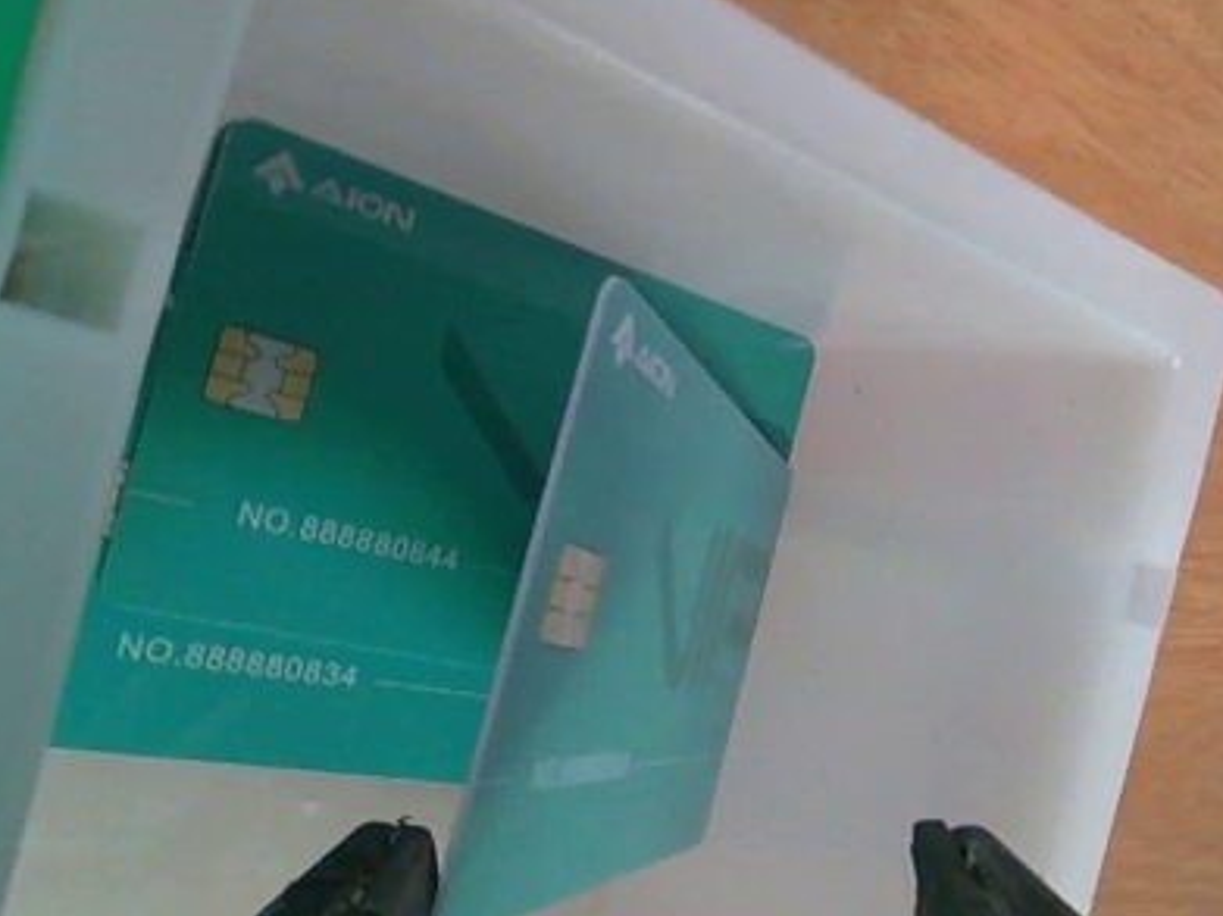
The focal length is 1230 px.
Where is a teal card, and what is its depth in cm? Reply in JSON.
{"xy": [367, 345], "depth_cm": 13.9}
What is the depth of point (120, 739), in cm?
13.0
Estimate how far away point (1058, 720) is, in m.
0.135
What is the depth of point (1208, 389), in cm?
13.5
